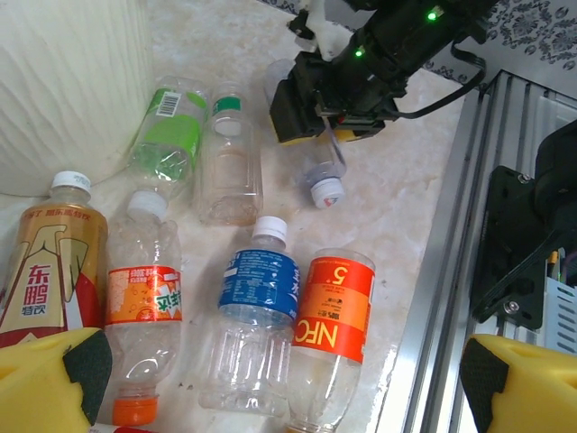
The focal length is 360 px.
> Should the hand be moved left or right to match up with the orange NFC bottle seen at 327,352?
right
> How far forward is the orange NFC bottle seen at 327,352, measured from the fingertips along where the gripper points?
roughly 124 mm
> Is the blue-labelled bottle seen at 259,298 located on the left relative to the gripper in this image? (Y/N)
Y
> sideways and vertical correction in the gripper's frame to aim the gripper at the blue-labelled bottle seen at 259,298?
19 mm to the left / 98 mm down
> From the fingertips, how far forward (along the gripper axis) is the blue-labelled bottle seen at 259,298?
roughly 145 mm
